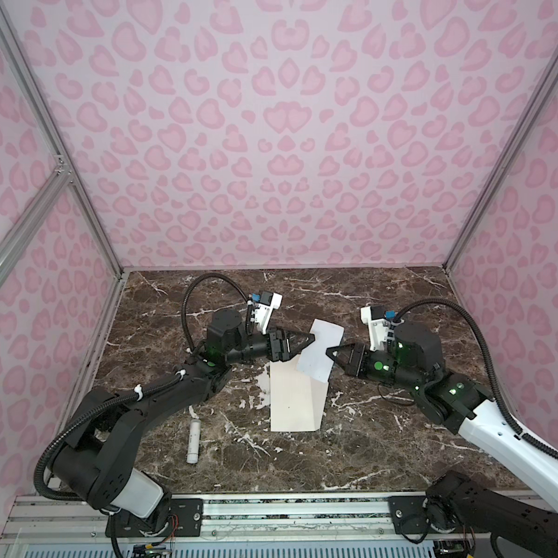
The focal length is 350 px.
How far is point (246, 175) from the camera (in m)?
1.006
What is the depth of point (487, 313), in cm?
107.9
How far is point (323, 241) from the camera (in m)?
1.194
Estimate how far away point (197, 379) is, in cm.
60.6
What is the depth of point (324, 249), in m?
1.213
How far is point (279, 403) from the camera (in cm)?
91.1
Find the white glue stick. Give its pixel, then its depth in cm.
(195, 430), 85.6 cm
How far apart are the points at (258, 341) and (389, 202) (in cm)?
66.2
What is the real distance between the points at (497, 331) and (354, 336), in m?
0.426
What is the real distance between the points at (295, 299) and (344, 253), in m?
0.260
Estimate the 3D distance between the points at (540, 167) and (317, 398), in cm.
80.6
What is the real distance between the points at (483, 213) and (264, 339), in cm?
82.9
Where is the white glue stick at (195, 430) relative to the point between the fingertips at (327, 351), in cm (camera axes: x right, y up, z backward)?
-30.3, -21.3, -12.0
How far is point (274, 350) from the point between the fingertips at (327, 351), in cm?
11.8
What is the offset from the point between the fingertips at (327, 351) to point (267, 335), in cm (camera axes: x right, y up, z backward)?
-12.6, 3.6, 2.4
